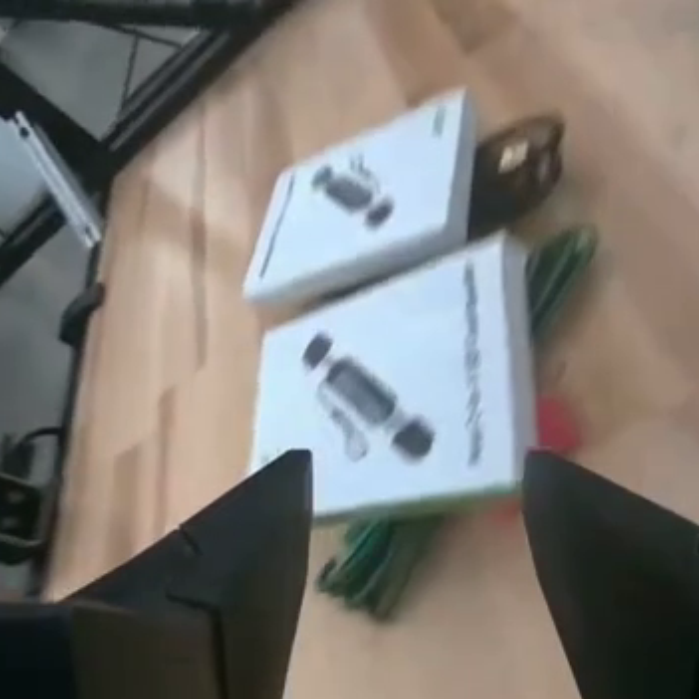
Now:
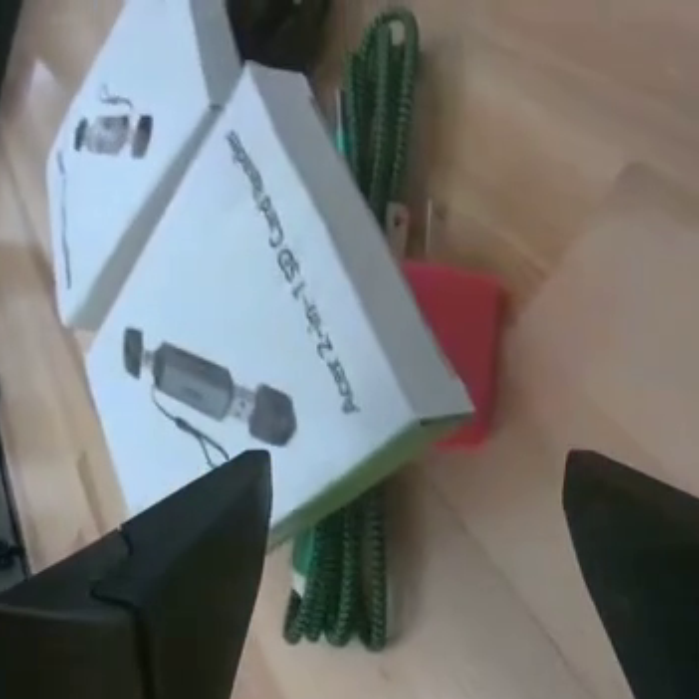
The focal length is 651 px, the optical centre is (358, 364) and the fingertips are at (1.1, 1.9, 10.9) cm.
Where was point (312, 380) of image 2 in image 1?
[454, 433]
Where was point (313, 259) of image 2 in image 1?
[492, 366]
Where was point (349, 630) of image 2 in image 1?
[364, 601]
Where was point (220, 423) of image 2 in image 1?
[371, 427]
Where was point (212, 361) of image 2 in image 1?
[386, 385]
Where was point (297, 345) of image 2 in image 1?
[455, 408]
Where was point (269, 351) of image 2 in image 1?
[435, 401]
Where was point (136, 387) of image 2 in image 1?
[307, 374]
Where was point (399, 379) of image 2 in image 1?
[516, 458]
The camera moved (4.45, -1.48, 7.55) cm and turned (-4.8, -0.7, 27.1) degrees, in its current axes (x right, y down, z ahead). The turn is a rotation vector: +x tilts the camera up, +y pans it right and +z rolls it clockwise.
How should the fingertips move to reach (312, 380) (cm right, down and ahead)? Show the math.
In image 1: (454, 433)
Lens distortion: small
Without the rotation = (454, 433) rotated by (4.8, 0.7, -27.1) degrees = (470, 327)
Shift in x = 470 - 312 = 158 px
Pixels from centre = 470 - 358 = 112 px
Depth = (focal length * move right - pixels from centre * move ahead) / shift = (651 * 4.45 - 112 * 7.55) / 158 = (2896.95 - 845.6) / 158 = 2051.35 / 158 = 13.0 cm
Right of the camera = (x - centre x) * depth / focal length = (312 - 358) * 13.0 / 651 = -0.9 cm
Down from the camera = (y - centre y) * depth / focal length = (380 - 364) * 13.0 / 651 = 0.3 cm
Offset = (right, down, depth) - fingertips = (-0.9, 0.3, 13.0) - (1.1, 1.9, 10.9) = (-2.0, -1.6, 2.1) cm
Between the fingers? no
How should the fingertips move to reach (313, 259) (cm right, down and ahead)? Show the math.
In image 1: (492, 366)
Lens distortion: small
Without the rotation = (492, 366) rotated by (4.8, 0.7, -27.1) degrees = (474, 249)
Shift in x = 474 - 313 = 161 px
Pixels from centre = 474 - 358 = 116 px
Depth = (focal length * move right - pixels from centre * move ahead) / shift = (651 * 4.45 - 116 * 7.55) / 161 = (2896.95 - 875.8) / 161 = 2021.15 / 161 = 12.6 cm
Right of the camera = (x - centre x) * depth / focal length = (313 - 358) * 12.6 / 651 = -0.9 cm
Down from the camera = (y - centre y) * depth / focal length = (259 - 364) * 12.6 / 651 = -2.0 cm
Offset = (right, down, depth) - fingertips = (-0.9, -2.0, 12.6) - (1.1, 1.9, 10.9) = (-2.0, -3.9, 1.7) cm
Between the fingers? no
